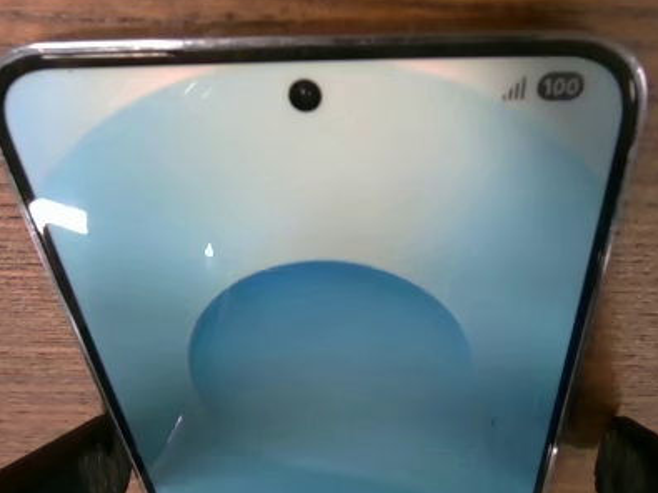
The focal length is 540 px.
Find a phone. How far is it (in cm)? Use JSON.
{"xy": [322, 205], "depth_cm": 6.6}
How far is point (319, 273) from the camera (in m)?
0.071
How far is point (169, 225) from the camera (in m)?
0.067
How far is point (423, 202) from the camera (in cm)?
6.6
